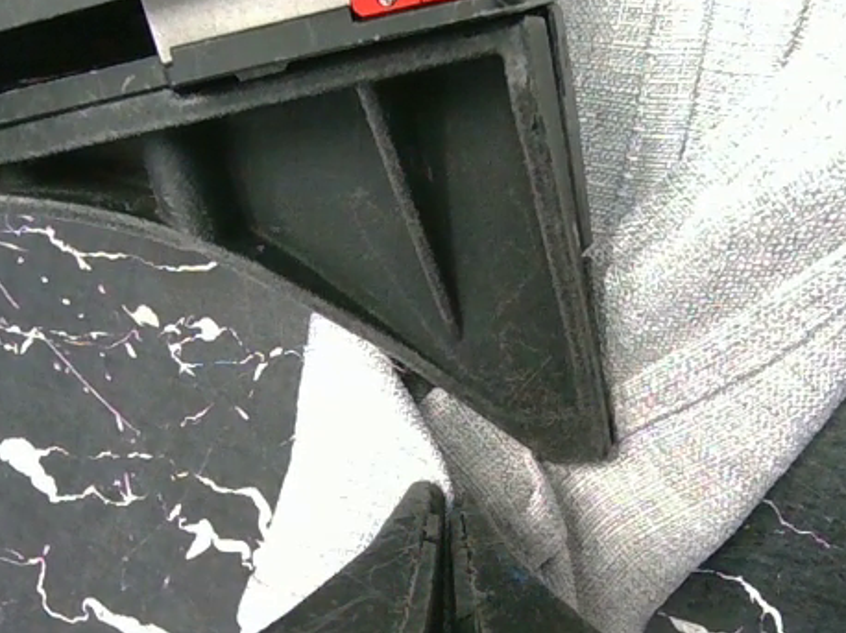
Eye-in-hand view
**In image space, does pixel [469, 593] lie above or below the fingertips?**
below

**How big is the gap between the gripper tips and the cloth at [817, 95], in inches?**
approximately 3.7 inches

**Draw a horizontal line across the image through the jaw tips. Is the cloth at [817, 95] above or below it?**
above

